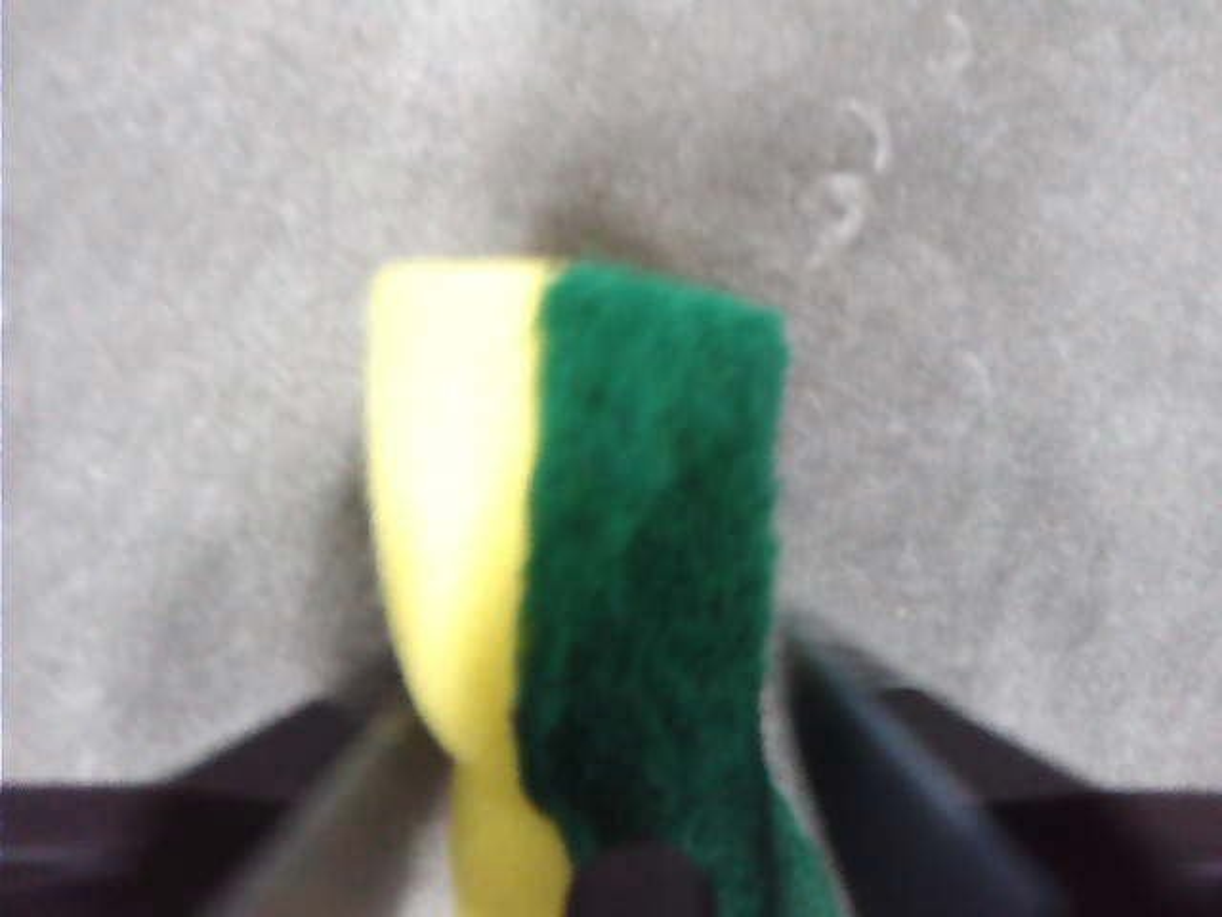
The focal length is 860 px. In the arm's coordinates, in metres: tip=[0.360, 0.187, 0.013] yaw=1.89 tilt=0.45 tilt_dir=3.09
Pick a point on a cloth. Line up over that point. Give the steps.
Cloth: at (571, 572)
Where the gripper would land: (625, 622)
Gap right in the image ≈ -0.013 m
Gap up in the image ≈ 0.011 m
Image right, in the arm's axes = (cos(yaw), sin(yaw)) = (cos(1.89), sin(1.89)) = (-0.314, 0.949)
Image up, in the arm's axes = (-sin(yaw), cos(yaw)) = (-0.949, -0.314)
Move = gap right * image right + gap up * image up = -0.013 * (-0.314, 0.949) + 0.011 * (-0.949, -0.314) = (-0.006, -0.016) m
Target = tip + move = (0.360, 0.187) + (-0.006, -0.016) = (0.354, 0.171) m
Length of the move = sqrt((-0.006)^2 + (-0.016)^2) = 0.017 m
Lined up to begin with (within 0.02 m)? 0.017 < 0.02, so yes
